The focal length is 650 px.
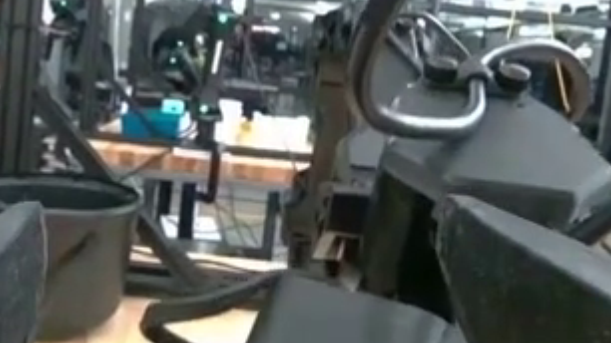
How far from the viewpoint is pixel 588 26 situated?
15.778 ft

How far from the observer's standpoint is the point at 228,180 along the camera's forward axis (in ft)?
5.68

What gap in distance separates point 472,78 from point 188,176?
1.51 m

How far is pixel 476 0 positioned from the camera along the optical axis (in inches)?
181.17

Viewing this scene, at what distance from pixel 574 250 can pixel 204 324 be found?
0.64 metres

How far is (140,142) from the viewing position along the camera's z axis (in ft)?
5.87

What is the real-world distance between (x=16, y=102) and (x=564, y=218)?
0.63 meters

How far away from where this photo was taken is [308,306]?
0.574ft

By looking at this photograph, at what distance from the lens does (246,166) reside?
68.35 inches

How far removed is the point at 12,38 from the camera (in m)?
0.67

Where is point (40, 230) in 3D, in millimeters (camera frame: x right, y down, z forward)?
(-43, 10, 101)

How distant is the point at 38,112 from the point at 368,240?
1.893 ft

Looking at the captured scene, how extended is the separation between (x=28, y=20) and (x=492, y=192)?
0.62 m

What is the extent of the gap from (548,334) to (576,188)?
0.402 ft

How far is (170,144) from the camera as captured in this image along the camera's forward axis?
1769 mm

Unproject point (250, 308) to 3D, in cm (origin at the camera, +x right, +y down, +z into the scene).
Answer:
(-6.7, 15.8, 76.6)

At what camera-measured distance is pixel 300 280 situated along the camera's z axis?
18.1 centimetres

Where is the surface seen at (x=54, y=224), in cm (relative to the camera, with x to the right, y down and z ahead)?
(-22.3, 4.8, 55.4)
